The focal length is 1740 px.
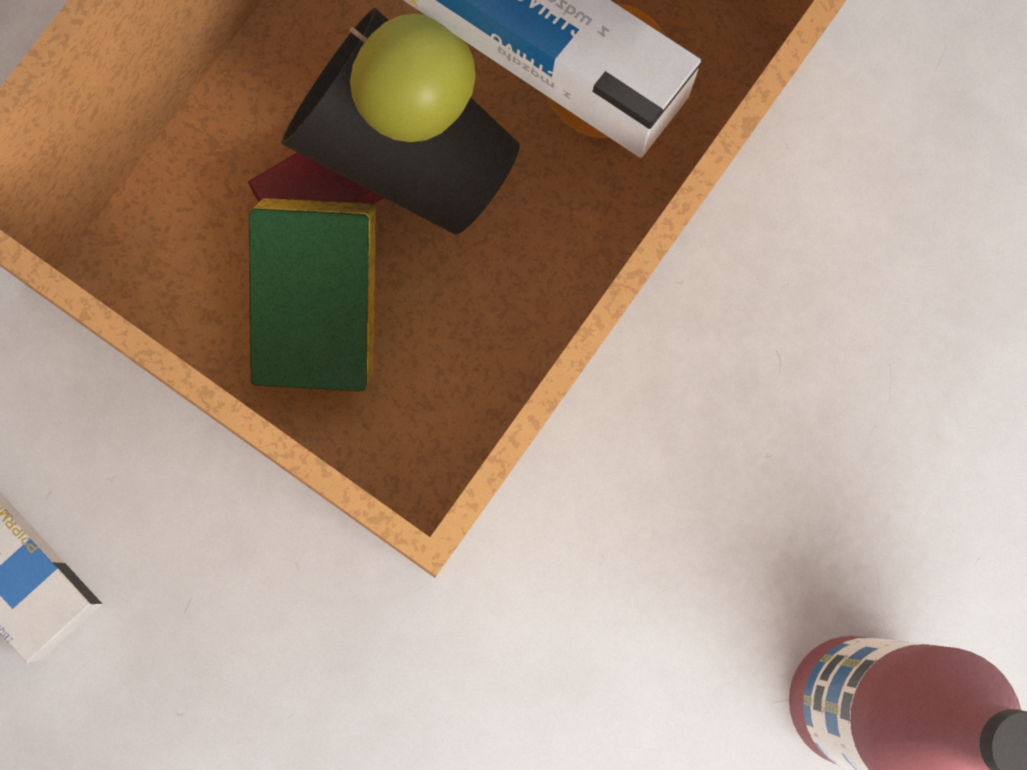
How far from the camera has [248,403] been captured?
1022mm

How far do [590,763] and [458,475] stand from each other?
0.605 feet

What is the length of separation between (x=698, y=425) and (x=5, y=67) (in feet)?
1.532

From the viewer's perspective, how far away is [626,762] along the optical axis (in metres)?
1.011

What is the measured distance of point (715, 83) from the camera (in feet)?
3.470

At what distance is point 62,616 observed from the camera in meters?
0.968

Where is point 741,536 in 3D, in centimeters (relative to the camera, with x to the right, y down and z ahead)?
(13.5, 9.0, 103.0)

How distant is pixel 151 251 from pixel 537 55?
30.3 centimetres

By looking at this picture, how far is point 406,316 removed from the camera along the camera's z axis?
103.2cm

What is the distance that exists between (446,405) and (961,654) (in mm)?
340

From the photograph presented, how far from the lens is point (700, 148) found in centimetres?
105.3

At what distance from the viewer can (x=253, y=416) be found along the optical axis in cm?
80.4

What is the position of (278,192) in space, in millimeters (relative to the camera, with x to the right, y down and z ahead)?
(-136, -112, 1006)

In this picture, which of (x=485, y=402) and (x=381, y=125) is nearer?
(x=381, y=125)

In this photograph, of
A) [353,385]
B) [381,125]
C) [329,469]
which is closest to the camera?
[329,469]

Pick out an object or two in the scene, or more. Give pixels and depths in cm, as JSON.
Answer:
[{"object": "cup", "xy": [399, 168], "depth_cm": 94.2}]

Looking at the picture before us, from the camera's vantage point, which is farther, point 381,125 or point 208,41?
point 208,41

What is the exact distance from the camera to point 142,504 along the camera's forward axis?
1015 mm
